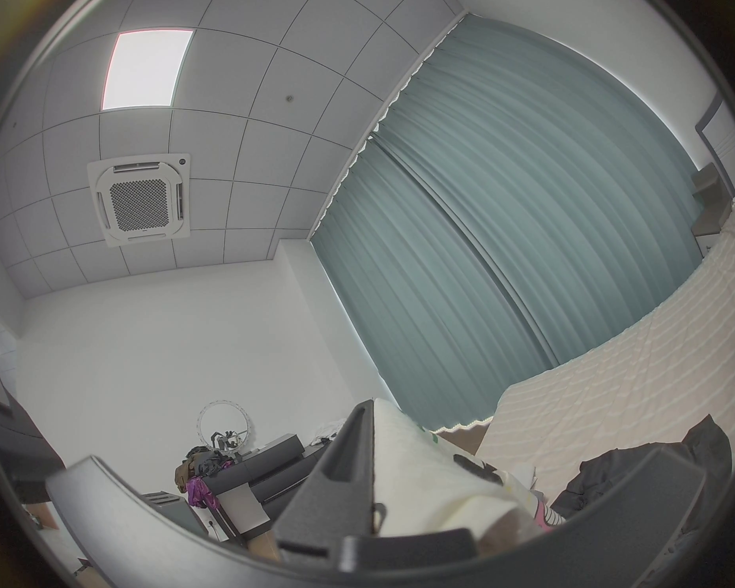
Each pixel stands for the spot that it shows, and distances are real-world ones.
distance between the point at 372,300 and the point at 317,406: 1.28 m.
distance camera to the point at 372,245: 2.06 m.
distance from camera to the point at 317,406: 1.98 m.
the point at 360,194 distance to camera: 2.06 m.
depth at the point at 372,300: 2.16 m.
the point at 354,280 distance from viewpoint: 2.32 m.
